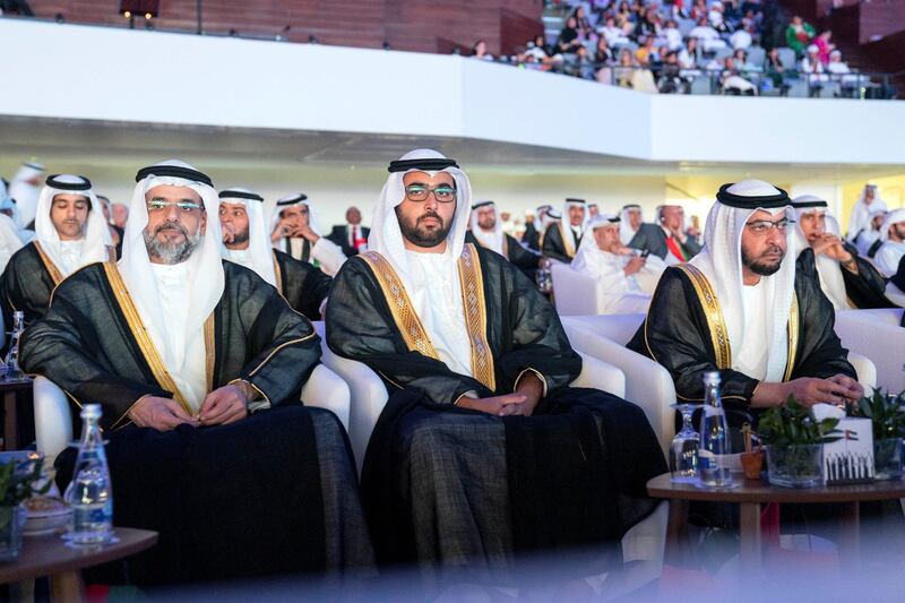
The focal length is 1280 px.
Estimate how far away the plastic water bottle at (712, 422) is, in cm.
335.2
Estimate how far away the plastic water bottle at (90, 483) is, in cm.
268.8
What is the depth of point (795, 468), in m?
3.275
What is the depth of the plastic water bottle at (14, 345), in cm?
535.5
